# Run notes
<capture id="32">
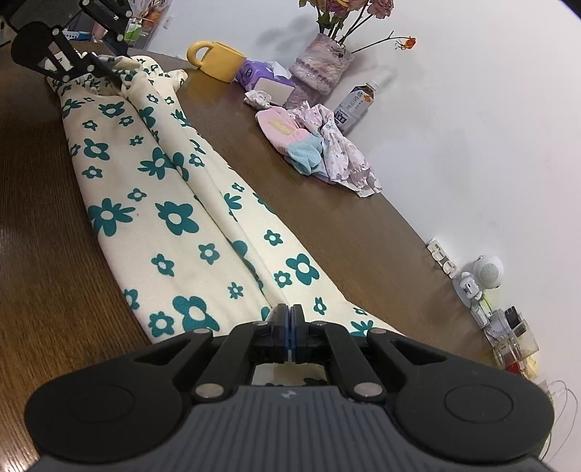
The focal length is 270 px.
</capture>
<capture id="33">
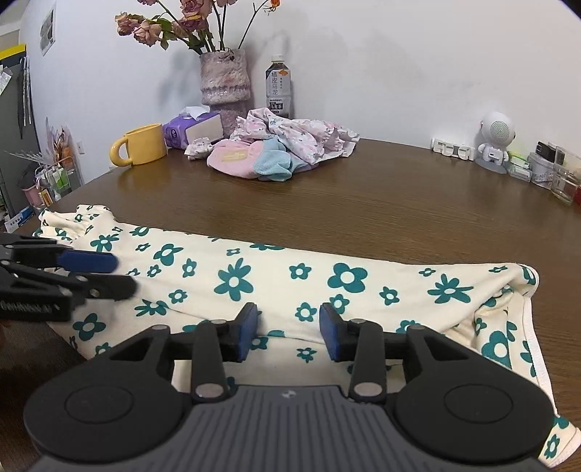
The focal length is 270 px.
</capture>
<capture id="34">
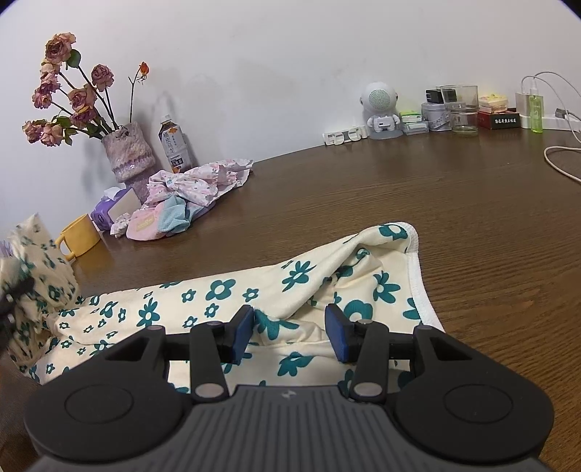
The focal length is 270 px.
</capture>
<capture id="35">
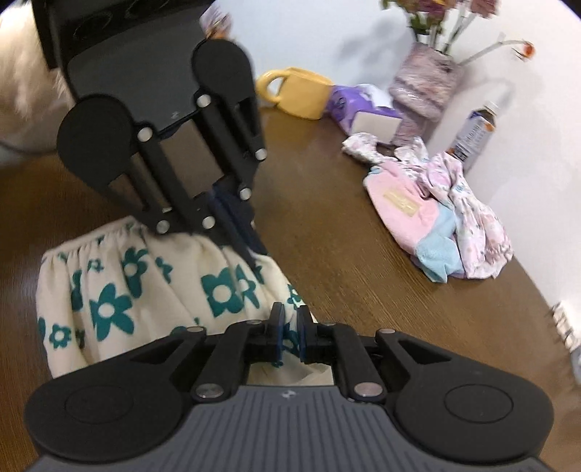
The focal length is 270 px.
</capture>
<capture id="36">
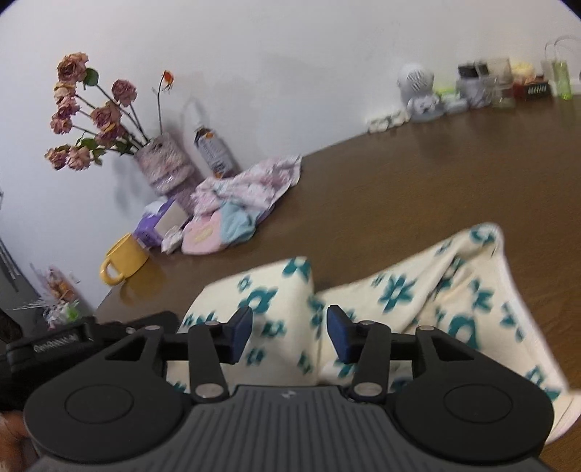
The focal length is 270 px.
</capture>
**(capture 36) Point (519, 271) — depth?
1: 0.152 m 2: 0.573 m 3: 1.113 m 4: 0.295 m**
1

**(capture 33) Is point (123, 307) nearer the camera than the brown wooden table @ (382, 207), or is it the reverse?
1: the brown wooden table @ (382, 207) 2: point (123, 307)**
2

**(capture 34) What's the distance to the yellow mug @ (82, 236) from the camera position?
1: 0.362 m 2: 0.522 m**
2

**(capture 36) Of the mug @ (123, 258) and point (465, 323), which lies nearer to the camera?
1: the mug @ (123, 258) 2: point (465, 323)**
2

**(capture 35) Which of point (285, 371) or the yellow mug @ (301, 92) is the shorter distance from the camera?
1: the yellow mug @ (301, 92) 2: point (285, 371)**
2

